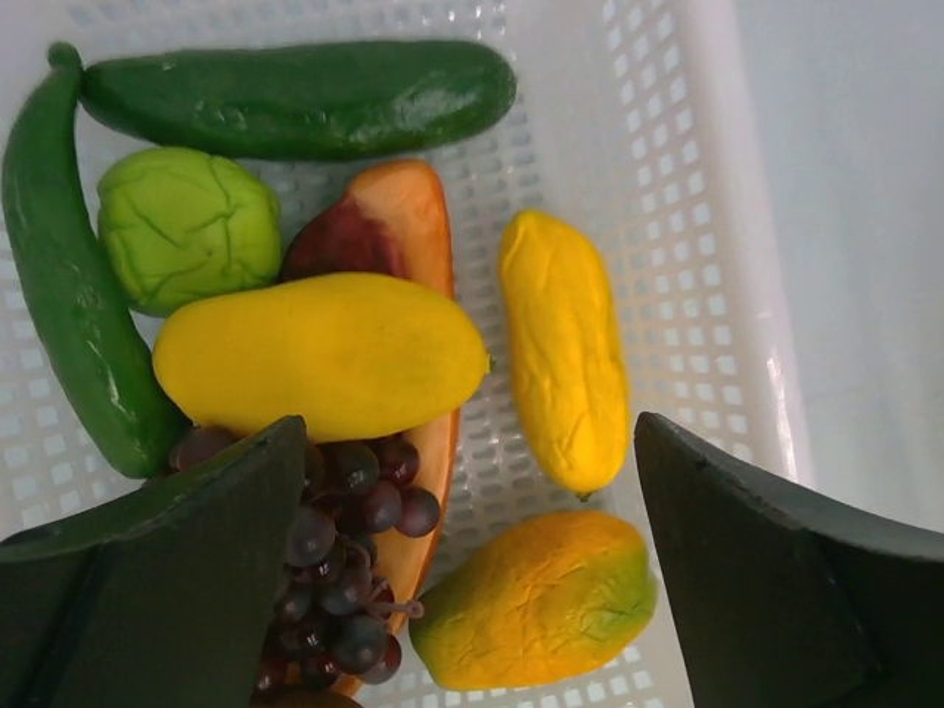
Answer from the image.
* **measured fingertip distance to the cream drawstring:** not in view
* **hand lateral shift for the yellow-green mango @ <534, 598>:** 2 centimetres right
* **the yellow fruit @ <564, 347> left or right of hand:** right
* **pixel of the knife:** can't see any knife
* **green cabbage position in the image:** <189, 224>
